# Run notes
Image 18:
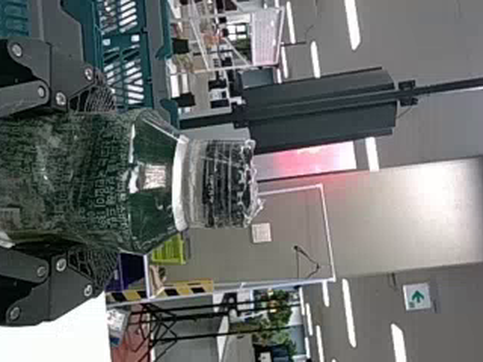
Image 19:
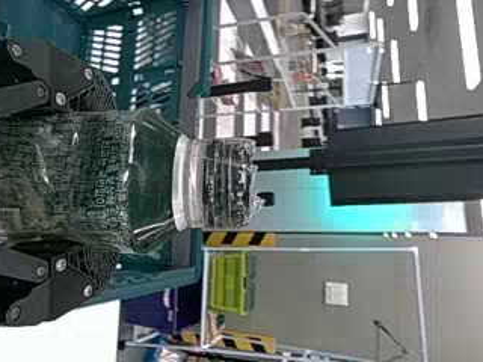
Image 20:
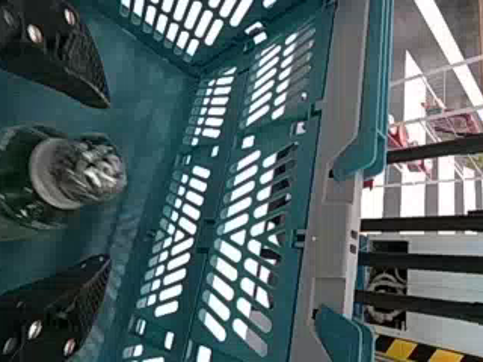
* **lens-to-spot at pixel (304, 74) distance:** 26 cm
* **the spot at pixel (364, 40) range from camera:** 22 cm
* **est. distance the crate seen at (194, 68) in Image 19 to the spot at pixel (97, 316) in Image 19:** 46 cm
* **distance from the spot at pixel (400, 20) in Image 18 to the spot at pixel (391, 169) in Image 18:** 183 cm
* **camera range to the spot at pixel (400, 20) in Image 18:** 311 cm
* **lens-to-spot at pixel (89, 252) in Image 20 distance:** 31 cm
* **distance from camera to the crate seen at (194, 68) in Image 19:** 47 cm
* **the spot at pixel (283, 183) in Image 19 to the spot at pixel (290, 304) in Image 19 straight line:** 74 cm
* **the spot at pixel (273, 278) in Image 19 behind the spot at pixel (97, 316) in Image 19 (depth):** 143 cm
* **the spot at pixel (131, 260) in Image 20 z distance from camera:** 34 cm
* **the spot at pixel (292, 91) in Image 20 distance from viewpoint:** 26 cm
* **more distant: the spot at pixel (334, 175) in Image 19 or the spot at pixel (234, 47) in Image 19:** The spot at pixel (234, 47) in Image 19
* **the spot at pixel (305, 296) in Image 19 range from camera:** 193 cm
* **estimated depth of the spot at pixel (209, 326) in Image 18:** 317 cm
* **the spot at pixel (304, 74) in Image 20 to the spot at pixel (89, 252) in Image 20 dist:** 26 cm
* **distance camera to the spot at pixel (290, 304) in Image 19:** 196 cm
